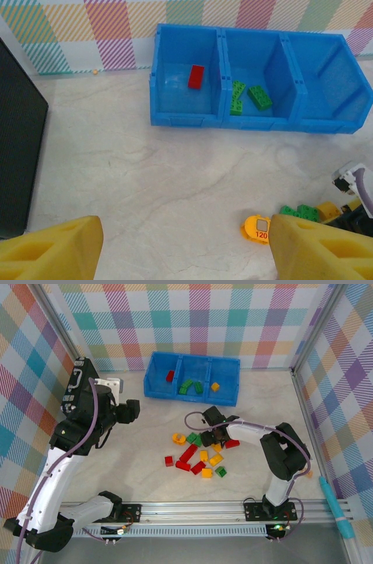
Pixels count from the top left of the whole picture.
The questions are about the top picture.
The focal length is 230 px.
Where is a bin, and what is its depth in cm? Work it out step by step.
Position in the image: (256, 120)
Opposite edges: (227, 79), (298, 79)
Apparent span = 298 - 227 = 71 px
True span ≈ 15.0 cm
Distance from the camera = focal length × true span / apparent span = 230 × 15.0 / 71 = 48.6 cm
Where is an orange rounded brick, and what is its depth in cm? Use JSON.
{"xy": [256, 228], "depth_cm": 39.6}
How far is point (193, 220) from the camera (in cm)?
42.8
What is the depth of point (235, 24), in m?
0.576
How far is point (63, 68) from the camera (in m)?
0.611
